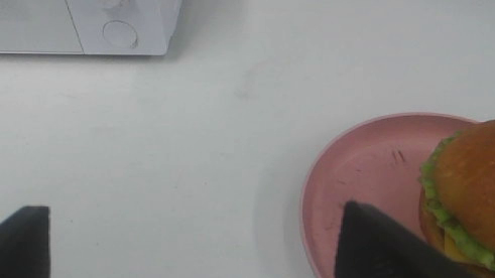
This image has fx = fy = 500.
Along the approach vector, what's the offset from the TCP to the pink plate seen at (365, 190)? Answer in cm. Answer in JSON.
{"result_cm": 25.7}
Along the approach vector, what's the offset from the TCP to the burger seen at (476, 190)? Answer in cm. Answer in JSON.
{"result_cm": 16.7}
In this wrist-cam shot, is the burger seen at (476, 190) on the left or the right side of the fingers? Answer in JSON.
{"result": "right"}
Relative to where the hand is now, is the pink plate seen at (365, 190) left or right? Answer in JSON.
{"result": "right"}
